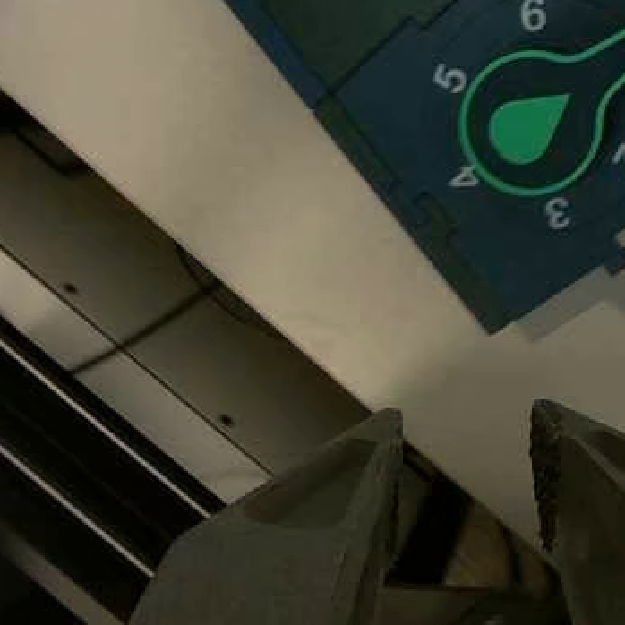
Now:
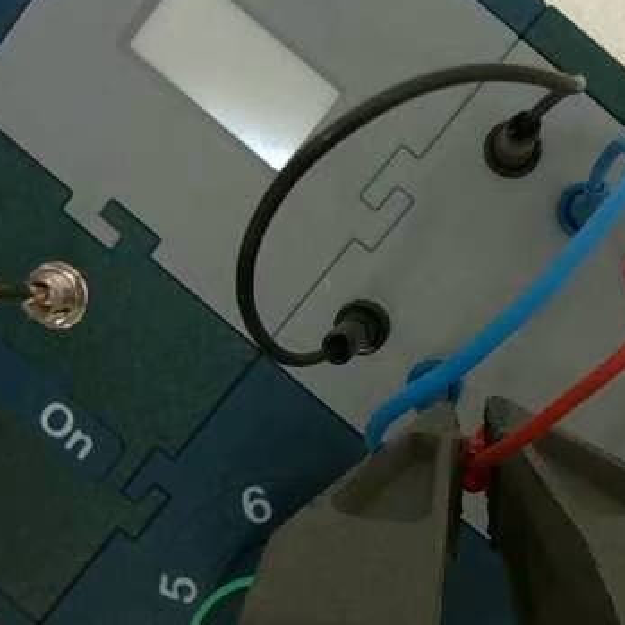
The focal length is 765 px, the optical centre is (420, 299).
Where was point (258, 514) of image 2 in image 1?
[533, 23]
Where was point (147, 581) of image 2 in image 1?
[426, 68]
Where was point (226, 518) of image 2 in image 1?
[504, 22]
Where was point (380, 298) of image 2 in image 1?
out of view
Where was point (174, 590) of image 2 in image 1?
[446, 79]
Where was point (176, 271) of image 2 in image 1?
out of view
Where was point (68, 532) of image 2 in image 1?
[370, 15]
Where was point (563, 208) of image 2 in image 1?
out of view
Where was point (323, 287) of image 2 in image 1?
out of view
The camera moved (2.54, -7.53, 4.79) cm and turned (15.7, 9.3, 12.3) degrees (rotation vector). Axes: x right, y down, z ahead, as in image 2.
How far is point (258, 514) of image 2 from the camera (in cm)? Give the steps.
Match in image 1: (533, 23)
Lens distortion: small
With the camera's turn undone = (533, 23) rotated by (-15.7, -9.3, -12.3) degrees = (370, 240)
Shift in y = 240 - 514 = -274 px
Pixels from centre = 240 - 299 = -59 px
Depth = (focal length · move down - pixels from centre · move ahead) / shift = (765 · (-7.53) - (-59) · 4.79) / (-274) = (-5760.45 - (-282.61)) / (-274) = -5477.84 / (-274) = 20.0 cm
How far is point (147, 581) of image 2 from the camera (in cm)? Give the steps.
Match in image 1: (426, 68)
Lens distortion: small
With the camera's turn undone = (426, 68) rotated by (-15.7, -9.3, -12.3) degrees = (277, 298)
Shift in y = 298 - 581 = -283 px
Pixels from centre = 298 - 299 = -1 px
Depth = (focal length · move down - pixels from centre · move ahead) / shift = (765 · (-7.53) - (-1) · 4.79) / (-283) = (-5760.45 - (-4.79)) / (-283) = -5755.66 / (-283) = 20.3 cm
